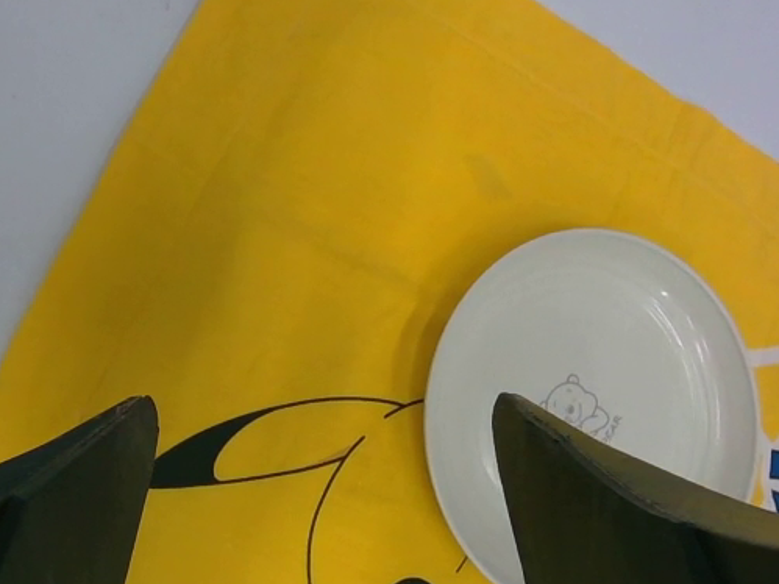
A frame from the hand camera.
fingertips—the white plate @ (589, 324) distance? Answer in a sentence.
From the end effector fingertips to the white plate it is 234 millimeters.

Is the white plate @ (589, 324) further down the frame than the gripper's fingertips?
No.

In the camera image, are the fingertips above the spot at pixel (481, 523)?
Yes.

